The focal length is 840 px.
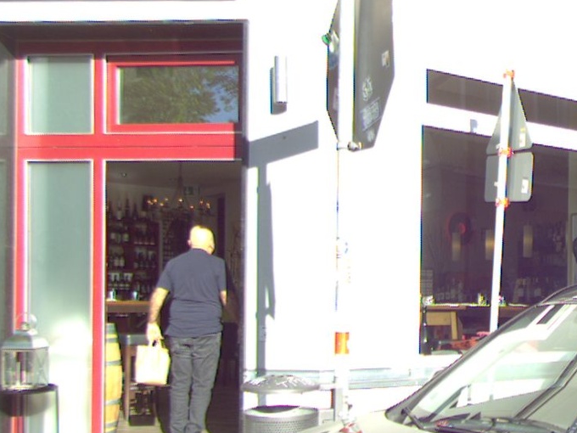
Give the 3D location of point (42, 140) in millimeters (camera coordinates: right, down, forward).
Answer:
(-1763, -525, 6986)

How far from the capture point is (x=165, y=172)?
14.4 meters

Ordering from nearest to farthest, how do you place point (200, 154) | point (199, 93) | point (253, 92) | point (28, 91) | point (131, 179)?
point (253, 92) → point (200, 154) → point (28, 91) → point (199, 93) → point (131, 179)

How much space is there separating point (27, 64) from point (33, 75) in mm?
92

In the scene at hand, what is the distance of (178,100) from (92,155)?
2282 millimetres

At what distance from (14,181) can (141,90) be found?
2018 millimetres

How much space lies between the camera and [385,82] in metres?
3.76

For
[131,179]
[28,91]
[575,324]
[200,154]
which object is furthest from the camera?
[131,179]

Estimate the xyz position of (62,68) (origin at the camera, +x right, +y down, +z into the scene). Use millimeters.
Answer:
(-1636, -1059, 7101)

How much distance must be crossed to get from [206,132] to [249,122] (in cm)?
54

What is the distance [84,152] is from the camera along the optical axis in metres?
6.88

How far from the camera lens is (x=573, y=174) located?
790cm

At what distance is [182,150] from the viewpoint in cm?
667

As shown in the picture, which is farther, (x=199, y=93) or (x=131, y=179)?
(x=131, y=179)

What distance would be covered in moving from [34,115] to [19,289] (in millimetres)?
1269

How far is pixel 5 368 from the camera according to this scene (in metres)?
6.82

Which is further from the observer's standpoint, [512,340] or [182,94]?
[182,94]

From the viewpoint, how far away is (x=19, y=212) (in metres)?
7.00

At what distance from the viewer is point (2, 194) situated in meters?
6.85

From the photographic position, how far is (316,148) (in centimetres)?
605

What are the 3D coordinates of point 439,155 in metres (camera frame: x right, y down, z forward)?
(2.11, -0.82, 11.65)

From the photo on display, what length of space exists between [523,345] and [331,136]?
3.03 metres

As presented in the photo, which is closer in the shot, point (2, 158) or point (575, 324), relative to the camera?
point (575, 324)
